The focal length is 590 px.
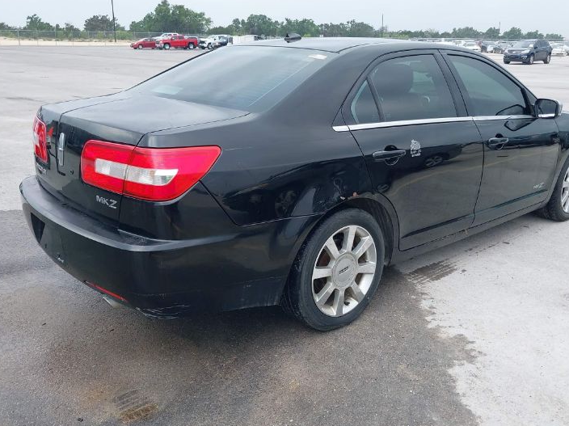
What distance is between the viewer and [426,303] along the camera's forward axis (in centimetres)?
374

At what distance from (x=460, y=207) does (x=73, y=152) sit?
250 centimetres

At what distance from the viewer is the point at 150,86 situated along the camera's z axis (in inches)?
152

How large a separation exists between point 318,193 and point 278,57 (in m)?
1.10

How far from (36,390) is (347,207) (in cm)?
181

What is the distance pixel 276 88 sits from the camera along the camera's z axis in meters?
3.19

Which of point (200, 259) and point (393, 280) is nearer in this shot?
point (200, 259)

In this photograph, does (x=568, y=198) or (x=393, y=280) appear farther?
(x=568, y=198)

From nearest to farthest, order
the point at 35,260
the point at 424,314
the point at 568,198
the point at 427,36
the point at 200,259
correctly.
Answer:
1. the point at 200,259
2. the point at 424,314
3. the point at 35,260
4. the point at 568,198
5. the point at 427,36

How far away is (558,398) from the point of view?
2.79 m

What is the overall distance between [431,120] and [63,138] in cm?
217

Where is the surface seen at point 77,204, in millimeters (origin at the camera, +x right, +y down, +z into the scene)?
(-1052, -41, 2992)

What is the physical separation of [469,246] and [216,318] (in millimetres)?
2284

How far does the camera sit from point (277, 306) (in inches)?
143

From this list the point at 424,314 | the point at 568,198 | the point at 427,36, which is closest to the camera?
the point at 424,314

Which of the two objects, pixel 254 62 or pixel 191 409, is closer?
pixel 191 409

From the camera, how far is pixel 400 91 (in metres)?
3.59

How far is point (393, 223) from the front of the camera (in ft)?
11.6

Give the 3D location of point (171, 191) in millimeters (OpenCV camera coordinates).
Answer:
(-492, -92, 2565)

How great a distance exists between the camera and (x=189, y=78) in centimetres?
376

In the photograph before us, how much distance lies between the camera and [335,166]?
10.0 ft

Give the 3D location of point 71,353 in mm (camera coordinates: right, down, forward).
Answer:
(-1130, 746, 3138)

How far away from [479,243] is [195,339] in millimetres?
2637
